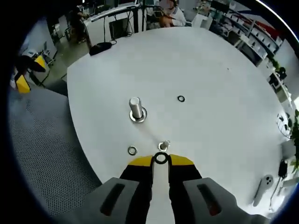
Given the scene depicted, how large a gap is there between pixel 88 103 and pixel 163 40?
0.430 metres

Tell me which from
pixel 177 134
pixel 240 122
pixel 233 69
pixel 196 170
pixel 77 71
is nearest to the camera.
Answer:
pixel 196 170

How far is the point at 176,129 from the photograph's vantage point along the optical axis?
21.2cm

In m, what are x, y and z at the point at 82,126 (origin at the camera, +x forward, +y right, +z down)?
(0.199, -0.185, 0.036)

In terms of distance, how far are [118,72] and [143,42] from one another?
229 mm

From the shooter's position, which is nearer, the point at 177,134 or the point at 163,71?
the point at 177,134

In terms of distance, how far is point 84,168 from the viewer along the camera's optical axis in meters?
0.159

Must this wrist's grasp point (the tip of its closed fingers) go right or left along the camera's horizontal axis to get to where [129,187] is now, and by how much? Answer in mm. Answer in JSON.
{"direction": "left", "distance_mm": 29}

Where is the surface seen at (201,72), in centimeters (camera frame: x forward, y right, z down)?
(29.9, 15.8, -13.9)

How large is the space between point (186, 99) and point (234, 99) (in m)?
0.195

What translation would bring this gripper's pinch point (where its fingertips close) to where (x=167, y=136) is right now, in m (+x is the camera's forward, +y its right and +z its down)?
(0.077, 0.014, -0.004)

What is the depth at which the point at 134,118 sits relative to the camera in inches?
7.95

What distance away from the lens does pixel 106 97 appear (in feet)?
0.777

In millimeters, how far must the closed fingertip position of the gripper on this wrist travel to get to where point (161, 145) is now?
63

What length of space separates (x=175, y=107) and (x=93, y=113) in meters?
0.208

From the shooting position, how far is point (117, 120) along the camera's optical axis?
212 mm

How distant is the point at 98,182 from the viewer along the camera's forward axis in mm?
149

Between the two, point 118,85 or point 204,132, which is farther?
point 118,85

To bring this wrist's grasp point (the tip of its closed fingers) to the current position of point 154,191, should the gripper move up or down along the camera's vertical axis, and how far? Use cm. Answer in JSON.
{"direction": "down", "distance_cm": 10.7}

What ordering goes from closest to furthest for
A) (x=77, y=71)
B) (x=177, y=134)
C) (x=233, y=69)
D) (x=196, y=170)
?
(x=196, y=170), (x=177, y=134), (x=77, y=71), (x=233, y=69)

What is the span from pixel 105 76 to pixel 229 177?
460 millimetres

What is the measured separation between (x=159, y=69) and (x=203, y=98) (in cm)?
15.9

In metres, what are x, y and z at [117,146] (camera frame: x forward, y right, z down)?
(0.189, -0.082, 0.071)

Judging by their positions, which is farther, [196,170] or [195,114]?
[195,114]

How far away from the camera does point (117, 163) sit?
0.173 meters

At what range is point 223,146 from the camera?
198 mm

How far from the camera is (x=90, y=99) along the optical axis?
0.232 m
